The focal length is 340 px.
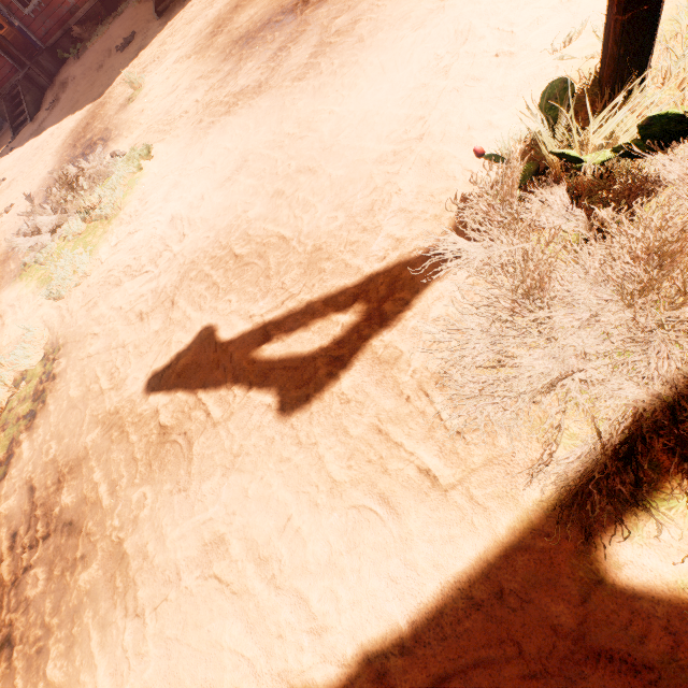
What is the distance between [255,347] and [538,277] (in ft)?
5.49

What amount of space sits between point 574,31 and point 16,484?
5160mm

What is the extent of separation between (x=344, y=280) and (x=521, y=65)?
6.00 feet

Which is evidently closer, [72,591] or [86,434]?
[72,591]

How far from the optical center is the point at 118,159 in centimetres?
502

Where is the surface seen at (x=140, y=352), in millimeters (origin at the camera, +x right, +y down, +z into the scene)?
(-1697, 67, 2865)

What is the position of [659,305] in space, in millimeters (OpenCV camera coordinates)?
(1174, -142, 1280)

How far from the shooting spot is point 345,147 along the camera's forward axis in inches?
109

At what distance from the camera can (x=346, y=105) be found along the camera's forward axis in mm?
3029

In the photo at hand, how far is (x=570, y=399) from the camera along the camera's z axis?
1318 millimetres

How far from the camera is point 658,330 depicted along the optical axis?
1.20 meters

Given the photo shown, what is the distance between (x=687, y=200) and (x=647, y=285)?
0.28m

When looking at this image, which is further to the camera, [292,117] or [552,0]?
[292,117]

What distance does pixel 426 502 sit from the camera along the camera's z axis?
4.62 ft

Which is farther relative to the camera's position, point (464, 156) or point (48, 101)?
point (48, 101)

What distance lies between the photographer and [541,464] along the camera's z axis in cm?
104

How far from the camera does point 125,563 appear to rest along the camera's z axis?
6.52 feet

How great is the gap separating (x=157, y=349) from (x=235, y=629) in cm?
202

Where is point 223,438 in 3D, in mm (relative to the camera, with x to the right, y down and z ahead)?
(-722, 562, 2055)

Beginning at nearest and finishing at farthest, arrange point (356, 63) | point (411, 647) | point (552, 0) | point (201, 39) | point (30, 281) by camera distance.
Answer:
point (411, 647), point (552, 0), point (356, 63), point (30, 281), point (201, 39)

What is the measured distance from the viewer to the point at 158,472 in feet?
7.19

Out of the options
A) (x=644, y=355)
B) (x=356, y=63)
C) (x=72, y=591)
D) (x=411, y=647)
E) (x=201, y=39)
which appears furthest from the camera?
(x=201, y=39)

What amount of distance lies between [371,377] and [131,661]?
184 centimetres
